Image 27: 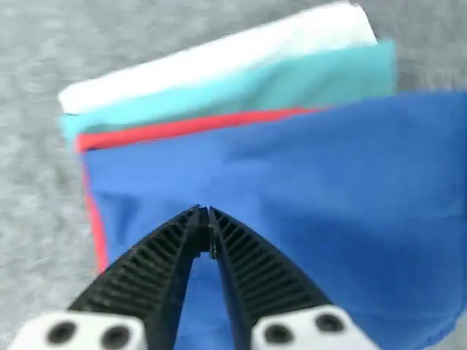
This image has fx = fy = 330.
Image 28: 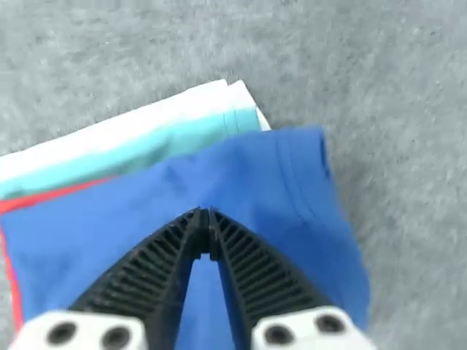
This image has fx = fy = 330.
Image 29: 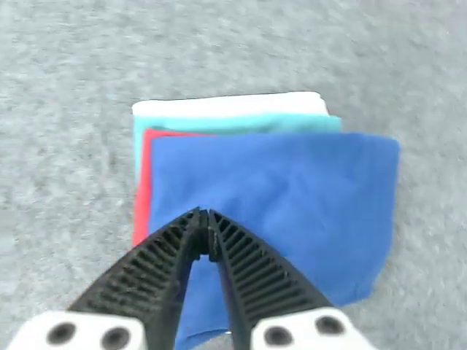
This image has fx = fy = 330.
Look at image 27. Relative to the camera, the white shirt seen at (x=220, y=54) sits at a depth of 18.4 centimeters.
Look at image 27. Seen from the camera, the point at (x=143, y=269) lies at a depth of 9.7 centimeters.
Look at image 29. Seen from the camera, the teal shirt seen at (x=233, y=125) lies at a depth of 28.9 centimeters.
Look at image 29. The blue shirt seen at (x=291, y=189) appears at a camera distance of 26.0 centimeters.
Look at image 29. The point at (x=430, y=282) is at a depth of 32.4 centimeters.
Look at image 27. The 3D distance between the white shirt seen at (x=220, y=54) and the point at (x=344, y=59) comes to 6.7 centimeters.
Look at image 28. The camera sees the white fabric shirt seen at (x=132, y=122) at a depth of 22.0 centimeters.
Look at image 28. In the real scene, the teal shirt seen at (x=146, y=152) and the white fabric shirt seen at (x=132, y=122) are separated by 2.4 centimeters, point to point.
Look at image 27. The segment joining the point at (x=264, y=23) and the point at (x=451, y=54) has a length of 10.9 centimeters.
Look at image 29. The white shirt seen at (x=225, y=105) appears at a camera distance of 29.5 centimeters.
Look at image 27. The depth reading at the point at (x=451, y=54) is 19.0 centimeters.
